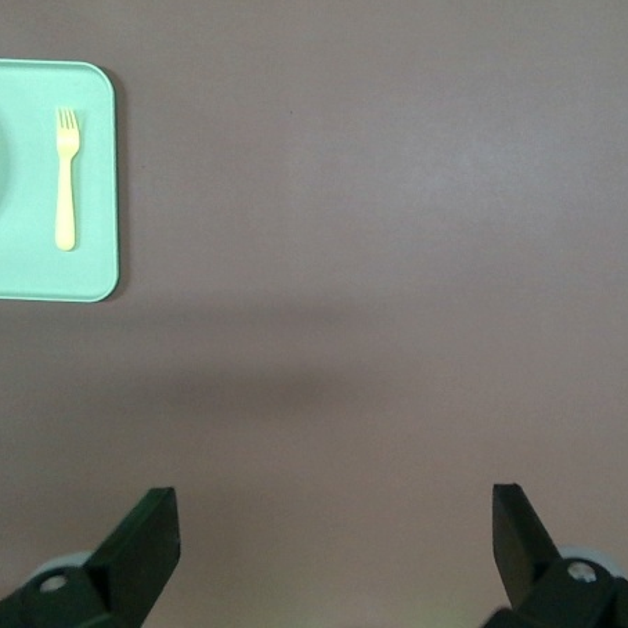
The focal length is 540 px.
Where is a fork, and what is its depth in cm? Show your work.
Pixel: (68, 126)
Endpoints: (67, 108), (67, 249)
Apparent size = 249 - 108 = 141 px
Actual size: about 15.7 cm
Depth = focal length * actual size / apparent size = 540 * 15.7 / 141 = 60.1 cm
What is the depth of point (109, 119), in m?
0.59
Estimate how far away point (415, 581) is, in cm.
66.5
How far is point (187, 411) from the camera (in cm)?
64.1
